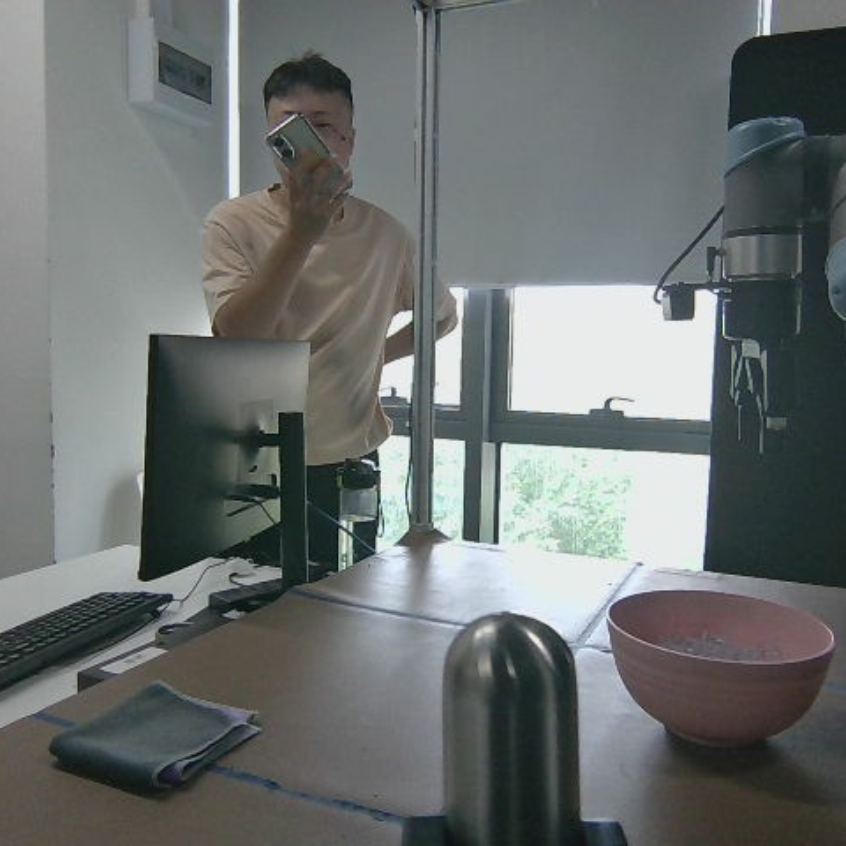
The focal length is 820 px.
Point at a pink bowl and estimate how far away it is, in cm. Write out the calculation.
Position in the image: (728, 668)
Edge pixels: (617, 667), (827, 667)
Size in the image = 827 - 617 = 210 px
Actual size ≈ 14.7 cm
Depth = focal length * actual size / size in the image = 820 * 14.7 / 210 = 57.4 cm
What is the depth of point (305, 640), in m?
0.808
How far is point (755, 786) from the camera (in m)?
0.565
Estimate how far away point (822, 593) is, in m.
1.015
